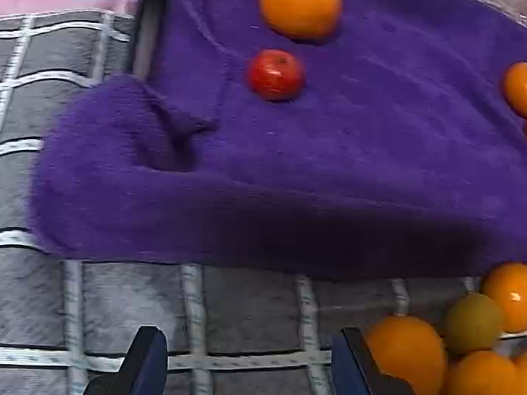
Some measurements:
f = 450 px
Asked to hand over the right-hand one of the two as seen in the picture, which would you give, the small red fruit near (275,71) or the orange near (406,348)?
the orange
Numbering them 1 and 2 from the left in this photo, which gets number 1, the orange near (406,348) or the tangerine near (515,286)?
the orange
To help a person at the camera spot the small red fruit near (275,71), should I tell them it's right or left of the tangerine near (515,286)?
left
